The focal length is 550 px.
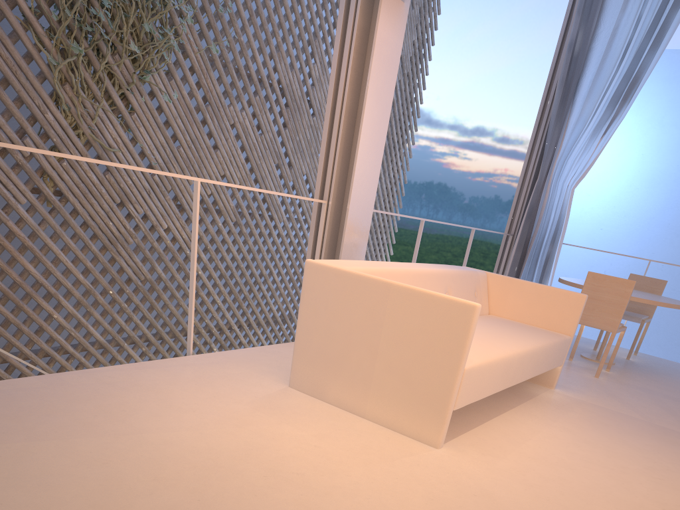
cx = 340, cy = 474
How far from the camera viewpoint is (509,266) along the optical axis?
3.27m

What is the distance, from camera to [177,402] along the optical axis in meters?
1.33

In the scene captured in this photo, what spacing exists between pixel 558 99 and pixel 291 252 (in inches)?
82.3

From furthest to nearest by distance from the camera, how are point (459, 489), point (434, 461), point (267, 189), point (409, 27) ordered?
point (409, 27)
point (267, 189)
point (434, 461)
point (459, 489)

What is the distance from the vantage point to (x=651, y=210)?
796 centimetres

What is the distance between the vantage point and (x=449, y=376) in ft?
4.16

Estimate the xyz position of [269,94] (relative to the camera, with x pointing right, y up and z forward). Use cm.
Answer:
(-45, 242, 348)

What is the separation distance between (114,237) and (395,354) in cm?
227

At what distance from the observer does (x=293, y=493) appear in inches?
40.2

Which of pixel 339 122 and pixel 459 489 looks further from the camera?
pixel 339 122

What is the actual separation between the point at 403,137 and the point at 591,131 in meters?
2.61

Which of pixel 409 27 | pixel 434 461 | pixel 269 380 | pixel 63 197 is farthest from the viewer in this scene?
pixel 409 27

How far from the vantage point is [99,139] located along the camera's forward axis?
8.66ft

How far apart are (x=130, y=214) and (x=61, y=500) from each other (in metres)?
2.68

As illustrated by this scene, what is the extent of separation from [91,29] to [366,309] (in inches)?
85.0

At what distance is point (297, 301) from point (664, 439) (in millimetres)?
3542

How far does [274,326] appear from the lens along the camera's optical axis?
4.41m

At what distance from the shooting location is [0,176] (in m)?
2.33

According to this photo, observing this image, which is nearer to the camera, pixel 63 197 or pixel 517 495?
pixel 517 495

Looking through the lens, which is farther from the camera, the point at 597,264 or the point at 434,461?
the point at 597,264

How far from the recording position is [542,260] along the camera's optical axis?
3.27 meters

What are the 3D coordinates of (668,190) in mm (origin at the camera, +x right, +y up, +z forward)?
(4678, 4052, 7784)

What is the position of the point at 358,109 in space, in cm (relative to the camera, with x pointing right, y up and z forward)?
(6, 122, 182)
